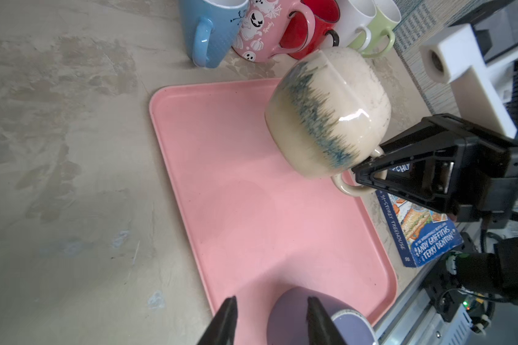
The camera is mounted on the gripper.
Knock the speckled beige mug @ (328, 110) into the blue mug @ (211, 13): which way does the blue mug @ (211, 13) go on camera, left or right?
left
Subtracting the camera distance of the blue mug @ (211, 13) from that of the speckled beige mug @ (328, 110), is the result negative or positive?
negative
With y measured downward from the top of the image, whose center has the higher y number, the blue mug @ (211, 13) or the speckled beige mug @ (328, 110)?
the speckled beige mug
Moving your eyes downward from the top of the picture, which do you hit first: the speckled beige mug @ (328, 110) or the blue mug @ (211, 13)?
the blue mug
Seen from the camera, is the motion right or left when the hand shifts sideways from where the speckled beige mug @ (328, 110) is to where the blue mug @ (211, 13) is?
left
